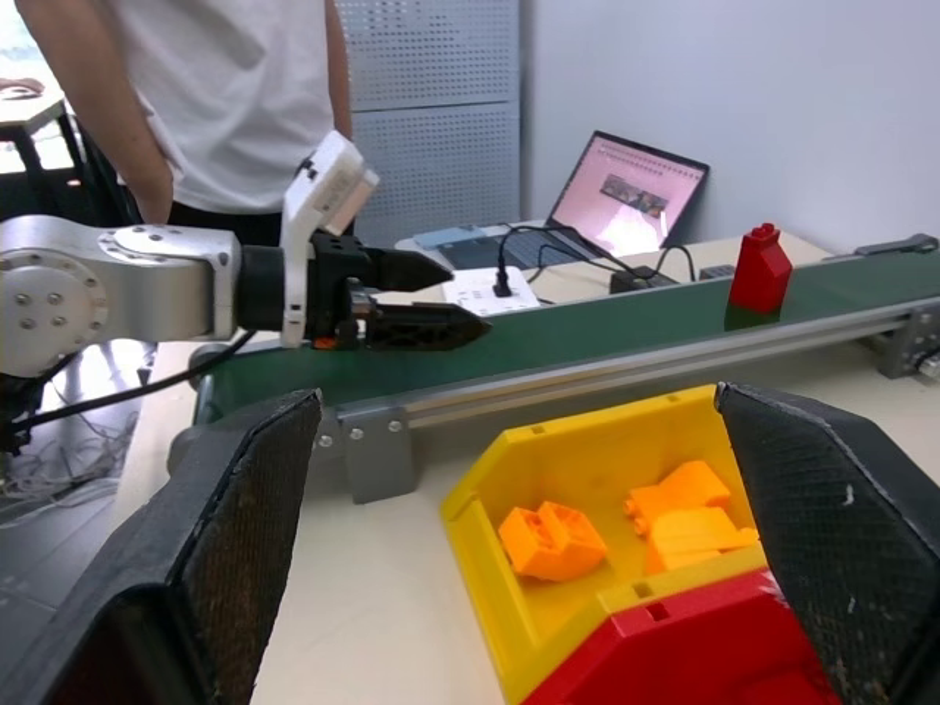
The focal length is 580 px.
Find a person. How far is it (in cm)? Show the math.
Location: (221, 97)
Opposite edges: (80, 121), (350, 121)
Size in the image = 350 - 80 = 270 px
Physical size ≈ 40.3 cm
Depth = focal length × physical size / size in the image = 580 × 40.3 / 270 = 86.6 cm
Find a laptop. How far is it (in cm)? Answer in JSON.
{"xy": [626, 190], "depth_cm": 110.6}
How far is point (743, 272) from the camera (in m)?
0.458
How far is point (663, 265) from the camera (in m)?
0.737
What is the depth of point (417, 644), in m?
0.302
